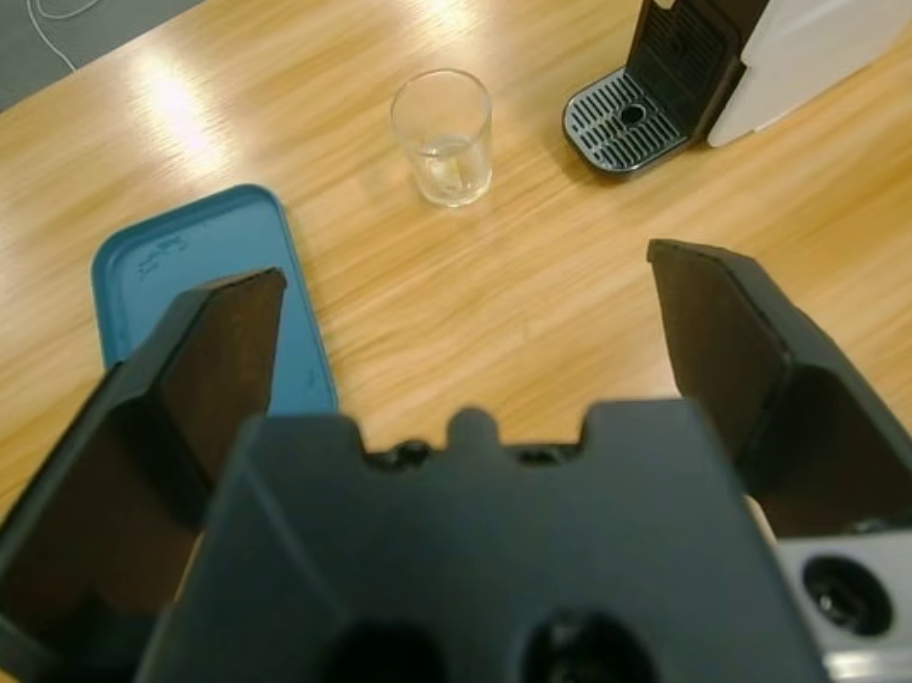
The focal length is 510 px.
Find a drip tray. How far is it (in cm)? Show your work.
Pixel: (617, 128)
Edges: (582, 89), (649, 164)
Apparent size = √((649 − 582)² + (164 − 89)²) = 101 px
Actual size ≈ 8.3 cm
Depth = focal length × actual size ÷ apparent size = 510 × 8.3 ÷ 101 = 41.9 cm
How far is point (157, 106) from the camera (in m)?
0.485
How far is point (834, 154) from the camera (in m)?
0.404
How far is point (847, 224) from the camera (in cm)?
38.6
